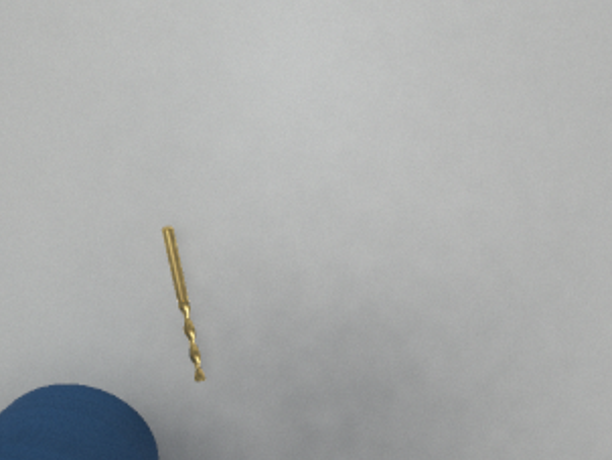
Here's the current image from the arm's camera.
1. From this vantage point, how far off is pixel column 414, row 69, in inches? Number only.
8.5
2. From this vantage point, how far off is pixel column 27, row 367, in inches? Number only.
9.9
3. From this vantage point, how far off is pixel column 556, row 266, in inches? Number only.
9.2
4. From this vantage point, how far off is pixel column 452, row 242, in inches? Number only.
9.2
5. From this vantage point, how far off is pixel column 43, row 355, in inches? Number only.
9.9
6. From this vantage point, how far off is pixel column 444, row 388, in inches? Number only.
9.9
